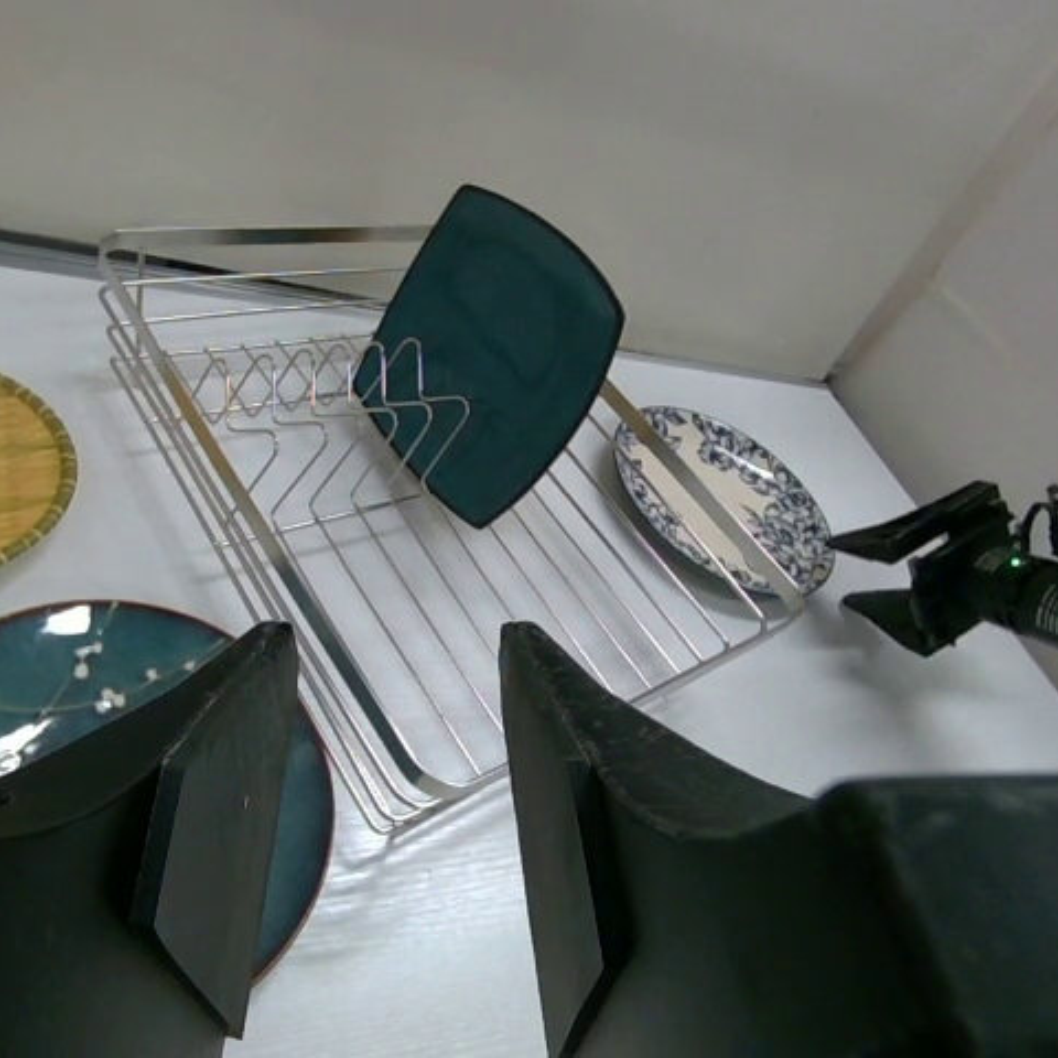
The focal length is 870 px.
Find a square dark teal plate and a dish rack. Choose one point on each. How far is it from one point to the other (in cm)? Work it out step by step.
Square dark teal plate: pixel (512, 318), depth ≈ 54.1 cm
Dish rack: pixel (336, 541), depth ≈ 58.0 cm
Difference in the image plane ≈ 18.0 cm
Depth difference = 58.0 - 54.1 = 3.9 cm
Distance = sqrt(difference in the image plane^2 + depth difference^2) = sqrt(18.0^2 + 3.9^2) = 18.4 cm
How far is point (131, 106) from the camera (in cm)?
61.9
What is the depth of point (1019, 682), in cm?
75.8
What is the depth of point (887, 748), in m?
0.638
